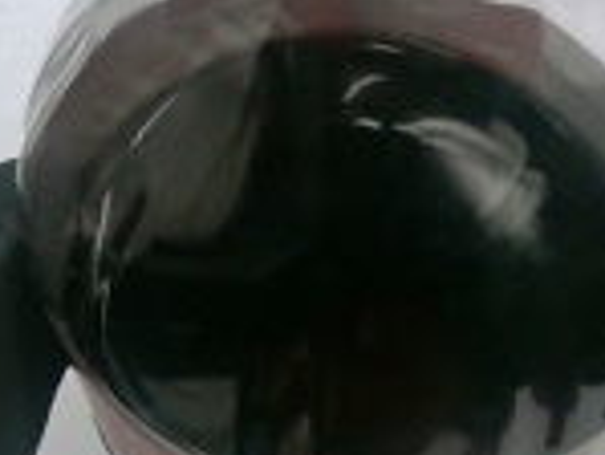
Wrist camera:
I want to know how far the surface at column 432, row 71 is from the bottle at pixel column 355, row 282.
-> 17 mm.
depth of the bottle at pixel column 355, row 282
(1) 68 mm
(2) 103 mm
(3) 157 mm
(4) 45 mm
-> (1) 68 mm
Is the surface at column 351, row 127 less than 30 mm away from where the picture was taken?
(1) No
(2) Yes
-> (1) No
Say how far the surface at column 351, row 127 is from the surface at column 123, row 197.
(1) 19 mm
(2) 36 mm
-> (1) 19 mm
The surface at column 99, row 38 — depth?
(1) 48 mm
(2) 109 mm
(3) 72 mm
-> (3) 72 mm
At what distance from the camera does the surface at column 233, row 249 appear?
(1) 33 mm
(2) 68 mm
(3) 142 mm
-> (2) 68 mm
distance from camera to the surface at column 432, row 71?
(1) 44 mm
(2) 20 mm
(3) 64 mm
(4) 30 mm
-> (3) 64 mm
